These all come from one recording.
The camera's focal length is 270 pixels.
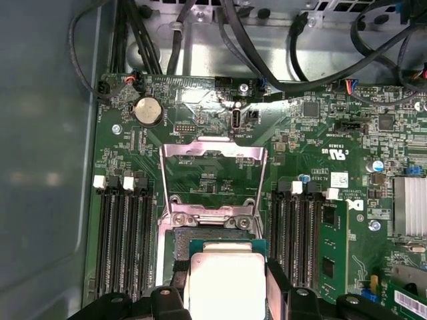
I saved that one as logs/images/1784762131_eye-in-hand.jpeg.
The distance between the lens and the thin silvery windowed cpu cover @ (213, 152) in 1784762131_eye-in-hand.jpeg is 19.6 centimetres.
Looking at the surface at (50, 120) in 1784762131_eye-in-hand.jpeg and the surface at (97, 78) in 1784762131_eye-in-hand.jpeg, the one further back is the surface at (97, 78) in 1784762131_eye-in-hand.jpeg.
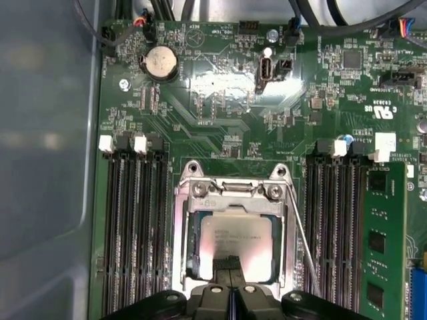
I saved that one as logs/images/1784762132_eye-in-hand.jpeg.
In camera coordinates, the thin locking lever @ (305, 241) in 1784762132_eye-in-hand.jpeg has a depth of 16.3 centimetres.
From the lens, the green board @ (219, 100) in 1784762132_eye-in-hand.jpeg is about 17.0 centimetres away.
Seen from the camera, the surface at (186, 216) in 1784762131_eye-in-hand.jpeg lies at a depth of 18.9 centimetres.
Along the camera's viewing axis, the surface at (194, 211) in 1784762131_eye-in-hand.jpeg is 18.9 centimetres out.
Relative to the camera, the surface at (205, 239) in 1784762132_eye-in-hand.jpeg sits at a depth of 15.9 centimetres.
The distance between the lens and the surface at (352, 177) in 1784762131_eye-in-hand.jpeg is 19.7 centimetres.
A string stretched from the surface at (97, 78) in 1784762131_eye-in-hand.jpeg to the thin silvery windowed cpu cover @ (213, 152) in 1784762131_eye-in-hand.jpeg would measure 10.4 centimetres.
